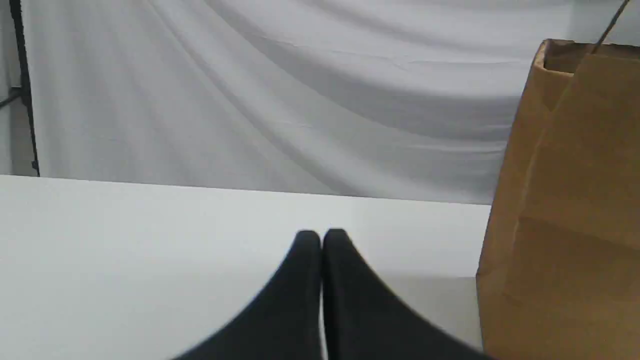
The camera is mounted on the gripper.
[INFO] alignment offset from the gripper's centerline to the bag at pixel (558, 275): right 7.2 inches, then down 5.3 inches
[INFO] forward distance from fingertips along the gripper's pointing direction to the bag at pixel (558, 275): 7.3 inches
